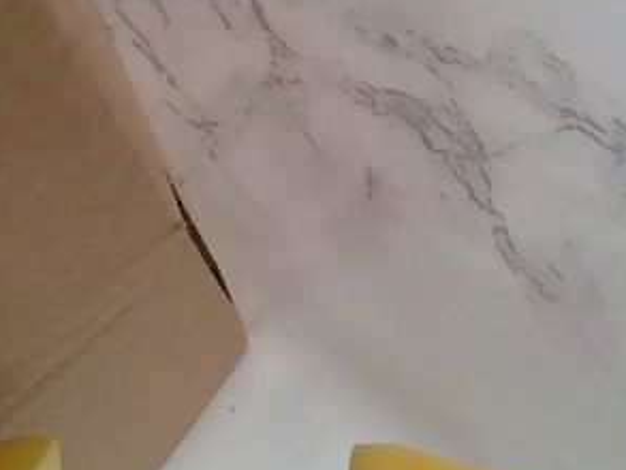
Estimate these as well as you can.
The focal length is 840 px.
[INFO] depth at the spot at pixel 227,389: 0.186 m
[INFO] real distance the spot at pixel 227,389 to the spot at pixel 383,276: 0.043 m
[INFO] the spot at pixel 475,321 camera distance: 0.191 m
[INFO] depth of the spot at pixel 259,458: 0.183 m
